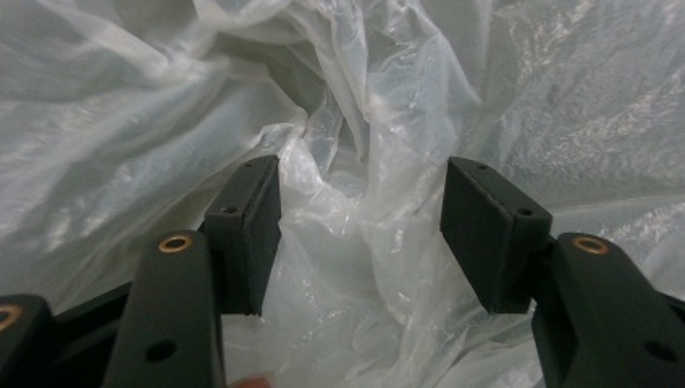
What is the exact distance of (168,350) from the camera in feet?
0.17

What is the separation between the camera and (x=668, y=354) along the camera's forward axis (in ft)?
0.17

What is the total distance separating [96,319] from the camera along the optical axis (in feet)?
0.23

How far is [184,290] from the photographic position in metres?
0.06

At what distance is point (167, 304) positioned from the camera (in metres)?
0.06

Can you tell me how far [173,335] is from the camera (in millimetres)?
53

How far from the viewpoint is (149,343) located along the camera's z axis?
0.05 m

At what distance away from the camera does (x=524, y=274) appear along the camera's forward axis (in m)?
0.08

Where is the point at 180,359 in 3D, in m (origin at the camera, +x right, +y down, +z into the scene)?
(-0.023, 0.023, 0.049)

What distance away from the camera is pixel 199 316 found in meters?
0.06
